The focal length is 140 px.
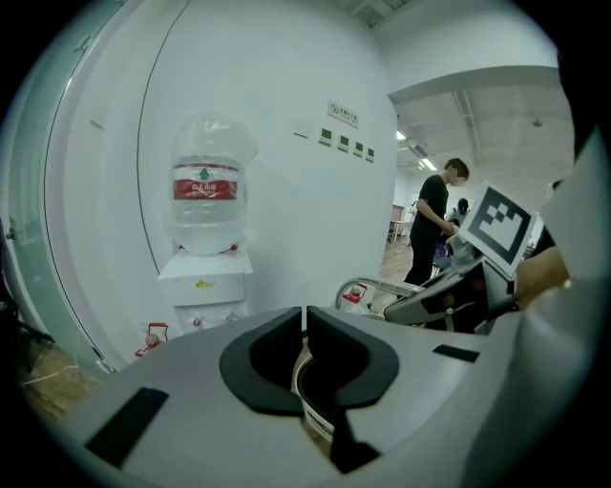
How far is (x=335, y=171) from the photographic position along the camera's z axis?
743 mm

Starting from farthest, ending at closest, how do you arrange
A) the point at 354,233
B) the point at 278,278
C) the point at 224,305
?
1. the point at 354,233
2. the point at 278,278
3. the point at 224,305

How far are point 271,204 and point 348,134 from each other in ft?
2.041

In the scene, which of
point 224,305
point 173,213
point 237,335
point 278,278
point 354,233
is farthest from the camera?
point 354,233

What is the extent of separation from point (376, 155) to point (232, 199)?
0.973 m

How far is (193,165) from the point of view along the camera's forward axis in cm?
28.8

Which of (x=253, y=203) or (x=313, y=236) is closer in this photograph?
(x=253, y=203)

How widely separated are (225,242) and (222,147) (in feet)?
0.925

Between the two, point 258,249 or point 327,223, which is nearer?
point 258,249

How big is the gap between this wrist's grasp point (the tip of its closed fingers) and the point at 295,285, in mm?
742

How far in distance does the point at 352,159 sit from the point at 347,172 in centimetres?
8.9

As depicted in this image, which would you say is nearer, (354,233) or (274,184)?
(274,184)

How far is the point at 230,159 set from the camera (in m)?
0.343

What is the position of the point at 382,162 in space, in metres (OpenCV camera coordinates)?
(0.560, -0.576, 0.894)

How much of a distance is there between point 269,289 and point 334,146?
864 mm

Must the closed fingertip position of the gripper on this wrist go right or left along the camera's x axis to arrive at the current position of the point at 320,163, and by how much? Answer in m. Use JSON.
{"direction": "right", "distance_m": 0.071}

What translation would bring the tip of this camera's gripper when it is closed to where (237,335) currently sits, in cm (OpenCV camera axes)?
(-4.5, -0.2, -4.3)

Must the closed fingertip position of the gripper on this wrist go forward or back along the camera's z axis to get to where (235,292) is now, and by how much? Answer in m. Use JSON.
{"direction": "forward", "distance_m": 0.287}

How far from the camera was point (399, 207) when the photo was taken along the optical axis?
13.814 ft

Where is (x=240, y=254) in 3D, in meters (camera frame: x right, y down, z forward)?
(-0.228, 0.047, 0.479)

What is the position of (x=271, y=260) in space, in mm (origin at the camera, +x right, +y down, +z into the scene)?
(-170, 97, 714)

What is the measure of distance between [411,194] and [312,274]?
4.900 m

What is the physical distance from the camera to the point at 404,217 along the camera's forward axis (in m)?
4.320

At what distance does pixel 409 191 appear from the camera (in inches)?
156.81

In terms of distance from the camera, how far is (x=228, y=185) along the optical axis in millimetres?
363

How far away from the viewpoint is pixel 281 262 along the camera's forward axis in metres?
0.742

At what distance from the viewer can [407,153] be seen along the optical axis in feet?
9.261
